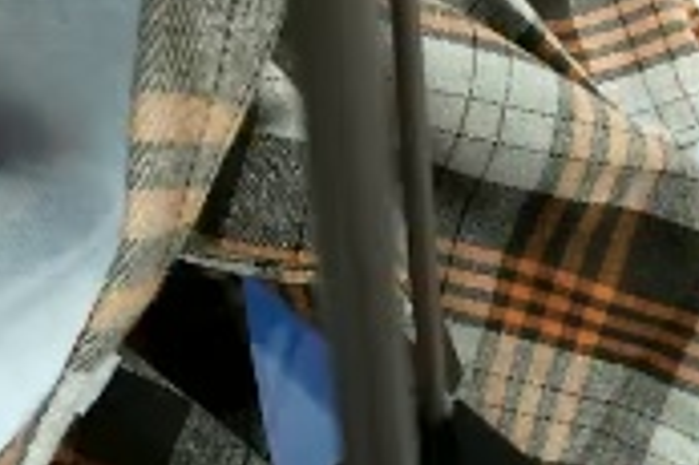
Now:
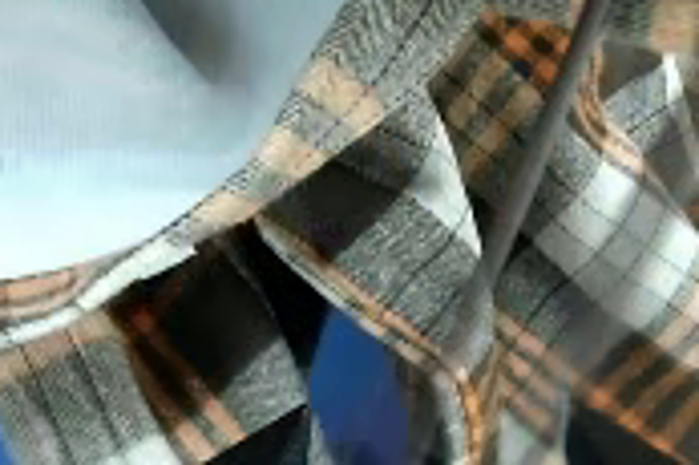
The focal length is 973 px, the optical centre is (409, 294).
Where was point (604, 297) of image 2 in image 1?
[485, 171]
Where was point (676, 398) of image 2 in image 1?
[600, 239]
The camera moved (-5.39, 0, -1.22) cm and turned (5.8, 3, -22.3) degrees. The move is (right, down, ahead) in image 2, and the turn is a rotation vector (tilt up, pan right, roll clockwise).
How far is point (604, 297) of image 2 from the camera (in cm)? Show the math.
In image 1: (485, 171)
Lens distortion: small
With the camera's turn undone = (485, 171) rotated by (-5.8, -3, 22.3) degrees = (457, 296)
Parallax in x = 457 − 604 = -147 px
Pixels from centre = 457 − 409 = 48 px
Depth = (focal length × move right − pixels from centre × move ahead) / parallax = (973 × (-5.39) − 48 × (-1.22)) / (-147) = (-5244.47 − (-58.56)) / (-147) = -5185.91 / (-147) = 35.3 cm
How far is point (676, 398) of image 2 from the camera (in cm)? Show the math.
In image 1: (600, 239)
Lens distortion: small
With the camera's turn undone = (600, 239) rotated by (-5.8, -3, 22.3) degrees = (537, 402)
Parallax in x = 537 − 676 = -139 px
Pixels from centre = 537 − 409 = 128 px
Depth = (focal length × move right − pixels from centre × move ahead) / parallax = (973 × (-5.39) − 128 × (-1.22)) / (-139) = (-5244.47 − (-156.16)) / (-139) = -5088.31 / (-139) = 36.6 cm
